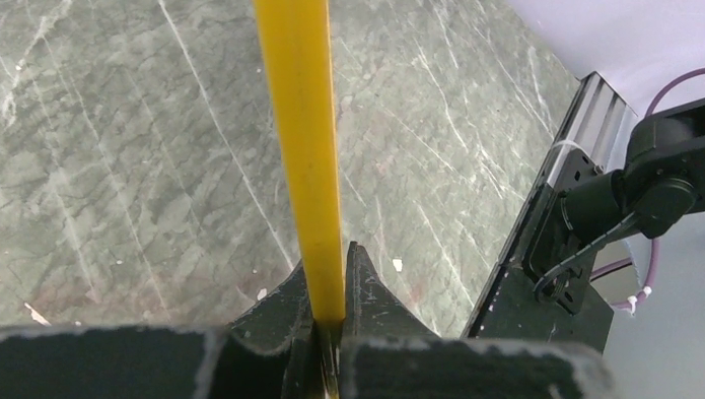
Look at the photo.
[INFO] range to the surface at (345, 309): 8.8 cm.
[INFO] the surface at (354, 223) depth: 32.5 cm.
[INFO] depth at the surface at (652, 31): 55.4 cm.
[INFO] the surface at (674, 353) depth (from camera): 45.1 cm.
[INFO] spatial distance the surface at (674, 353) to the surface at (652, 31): 39.7 cm.
